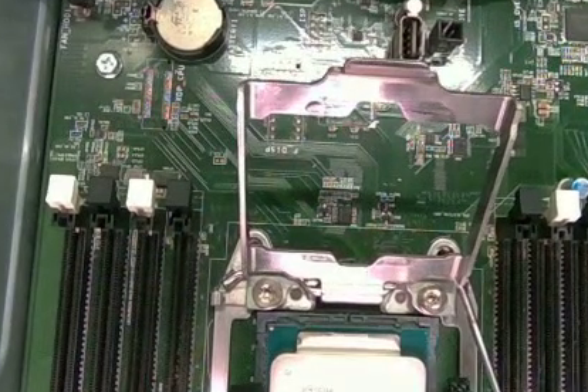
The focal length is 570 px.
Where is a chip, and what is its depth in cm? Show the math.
Pixel: (580, 19)
Endpoints: (582, 6), (582, 41)
Apparent size = 41 - 6 = 35 px
Real size ~ 1.2 cm
Depth = focal length * real size / apparent size = 570 * 1.2 / 35 = 19.5 cm
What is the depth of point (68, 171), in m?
0.16
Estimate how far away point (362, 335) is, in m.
0.15
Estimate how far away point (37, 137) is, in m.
0.16
